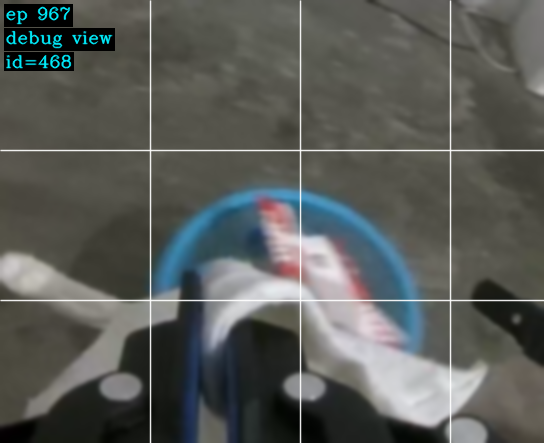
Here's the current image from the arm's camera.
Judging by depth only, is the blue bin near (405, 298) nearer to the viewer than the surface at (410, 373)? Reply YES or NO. NO
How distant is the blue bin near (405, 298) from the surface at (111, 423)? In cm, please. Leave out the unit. 46.6
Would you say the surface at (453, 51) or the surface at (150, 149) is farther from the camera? surface at (453, 51)
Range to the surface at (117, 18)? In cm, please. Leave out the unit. 89.2
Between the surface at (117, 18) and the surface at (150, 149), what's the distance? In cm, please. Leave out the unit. 31.3
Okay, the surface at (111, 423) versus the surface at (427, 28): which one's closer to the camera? surface at (111, 423)
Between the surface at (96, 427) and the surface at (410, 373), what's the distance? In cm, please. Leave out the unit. 9.4
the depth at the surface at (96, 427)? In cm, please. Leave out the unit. 6.9
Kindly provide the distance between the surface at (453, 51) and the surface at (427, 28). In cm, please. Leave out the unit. 8.4
